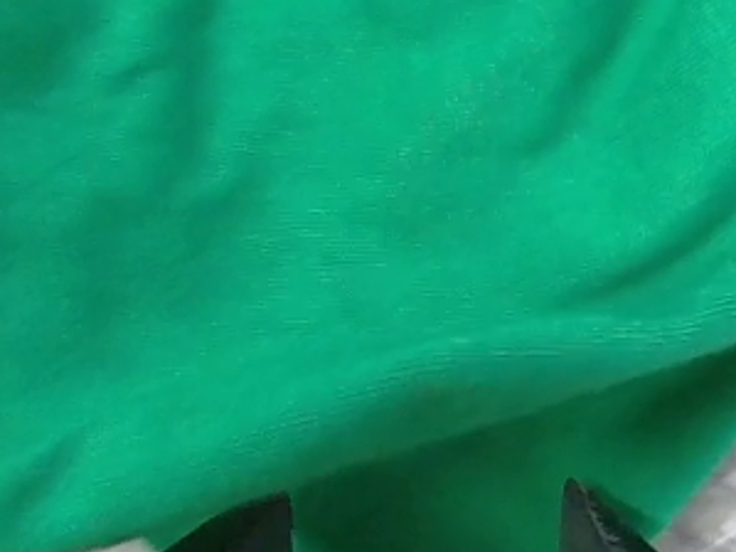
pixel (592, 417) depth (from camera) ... 0.145 metres
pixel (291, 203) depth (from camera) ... 0.134 metres
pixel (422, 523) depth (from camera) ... 0.156 metres
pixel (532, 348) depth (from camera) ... 0.108 metres
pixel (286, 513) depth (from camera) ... 0.144 metres
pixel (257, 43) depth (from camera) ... 0.145 metres
